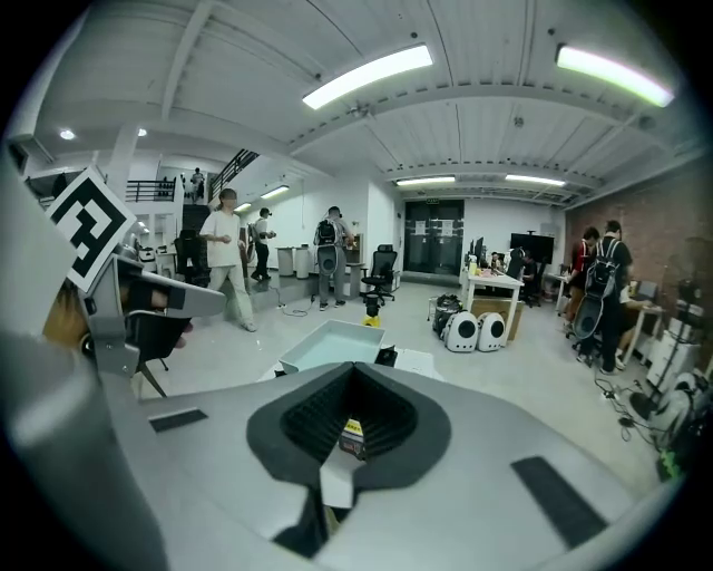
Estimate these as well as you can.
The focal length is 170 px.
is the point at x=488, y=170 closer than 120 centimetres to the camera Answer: no
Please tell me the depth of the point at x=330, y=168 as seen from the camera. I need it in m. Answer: approximately 3.314 metres
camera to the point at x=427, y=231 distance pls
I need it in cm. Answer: approximately 471.2 centimetres
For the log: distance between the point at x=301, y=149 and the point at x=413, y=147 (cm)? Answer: approximately 191.8 centimetres
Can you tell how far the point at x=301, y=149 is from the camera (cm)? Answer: approximately 224.3 centimetres
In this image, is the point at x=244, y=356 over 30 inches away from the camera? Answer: yes
